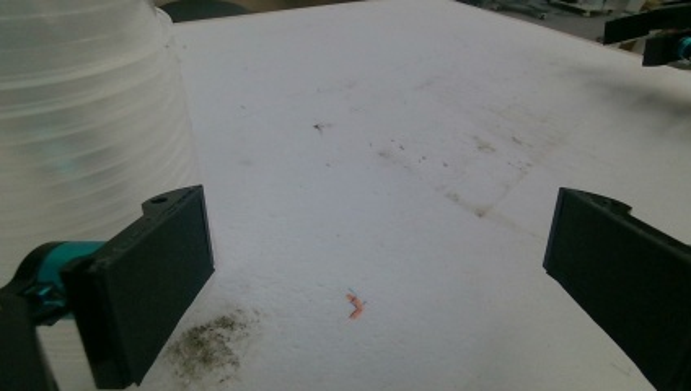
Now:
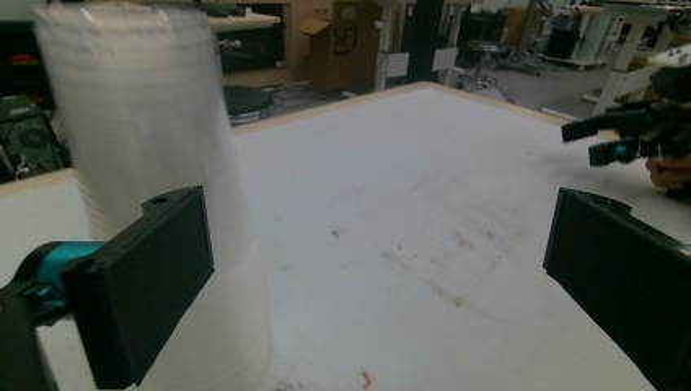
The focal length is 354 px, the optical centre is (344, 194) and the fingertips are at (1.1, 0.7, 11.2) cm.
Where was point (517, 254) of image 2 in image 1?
[551, 163]
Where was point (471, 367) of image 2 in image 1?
[502, 291]
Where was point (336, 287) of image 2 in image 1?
[317, 188]
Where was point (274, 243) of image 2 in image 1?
[236, 135]
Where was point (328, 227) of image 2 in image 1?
[309, 120]
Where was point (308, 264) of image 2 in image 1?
[281, 160]
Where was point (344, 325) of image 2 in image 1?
[326, 234]
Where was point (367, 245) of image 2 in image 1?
[360, 142]
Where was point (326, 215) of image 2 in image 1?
[307, 108]
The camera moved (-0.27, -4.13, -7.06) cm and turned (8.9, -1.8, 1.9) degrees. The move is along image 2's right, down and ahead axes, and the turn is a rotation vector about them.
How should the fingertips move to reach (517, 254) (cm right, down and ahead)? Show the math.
In image 1: (551, 163)
Lens distortion: small
Without the rotation = (551, 163) rotated by (-8.9, 1.8, -1.9) degrees = (565, 211)
Parallax in x = 565 - 517 = 48 px
Pixels from centre = 565 - 344 = 221 px
Depth = (focal length · move right - pixels from centre · move ahead) / parallax = (354 · (-0.27) - 221 · (-7.06)) / 48 = (-95.58 - (-1560.26)) / 48 = 1464.68 / 48 = 30.5 cm
Right of the camera ≈ 15.0 cm
Down from the camera ≈ 5.2 cm
From the fingertips = (right, down, depth) - fingertips = (15.0, 5.2, 30.5) - (1.1, 0.7, 11.2) = (13.9, 4.5, 19.3) cm
If I closed now, would that point be between the fingertips? no
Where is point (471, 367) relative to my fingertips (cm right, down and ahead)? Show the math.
In image 1: (502, 291)
Lens distortion: small
Without the rotation = (502, 291) rotated by (-8.9, 1.8, -1.9) degrees = (529, 349)
Parallax in x = 529 - 471 = 58 px
Pixels from centre = 529 - 344 = 185 px
Depth = (focal length · move right - pixels from centre · move ahead) / parallax = (354 · (-0.27) - 185 · (-7.06)) / 58 = (-95.58 - (-1306.1)) / 58 = 1210.52 / 58 = 20.9 cm
Right of the camera = (x - centre x) · depth / focal length = (471 - 344) · 20.9 / 354 = 7.5 cm
Down from the camera = (y - centre y) · depth / focal length = (367 - 194) · 20.9 / 354 = 10.2 cm
From the fingertips = (right, down, depth) - fingertips = (7.5, 10.2, 20.9) - (1.1, 0.7, 11.2) = (6.4, 9.5, 9.7) cm
If I closed now, would that point be between the fingertips? no
